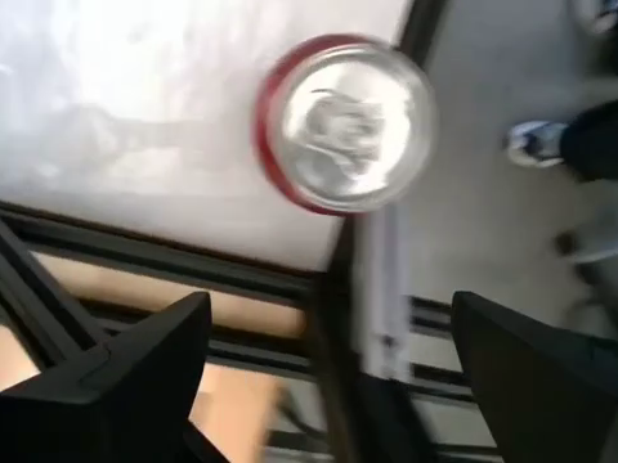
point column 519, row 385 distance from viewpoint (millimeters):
80
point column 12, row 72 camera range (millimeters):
231
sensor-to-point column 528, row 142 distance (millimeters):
1145
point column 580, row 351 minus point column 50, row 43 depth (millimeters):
-157
